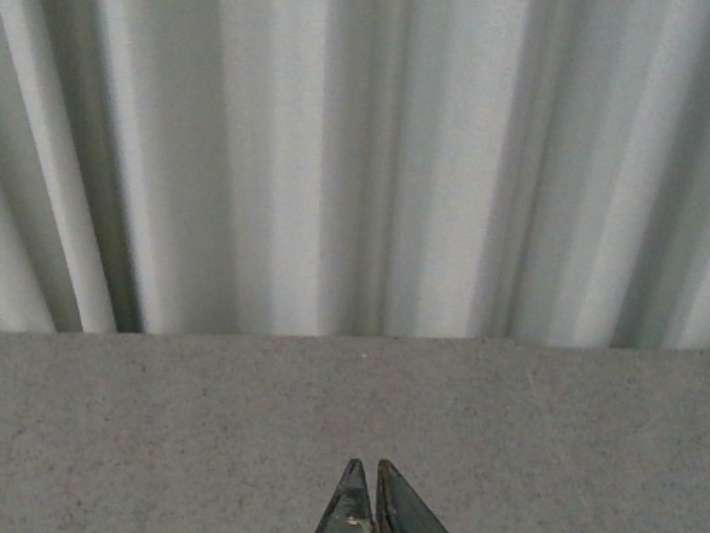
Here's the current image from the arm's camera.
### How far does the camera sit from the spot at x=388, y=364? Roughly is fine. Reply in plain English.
The spot at x=388, y=364 sits about 584 mm away.

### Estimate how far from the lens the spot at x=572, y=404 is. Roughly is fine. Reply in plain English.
549 mm.

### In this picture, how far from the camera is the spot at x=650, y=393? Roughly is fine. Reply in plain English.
Somewhere near 567 mm.

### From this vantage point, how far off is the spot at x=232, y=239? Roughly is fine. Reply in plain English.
The camera is 614 mm from the spot at x=232, y=239.

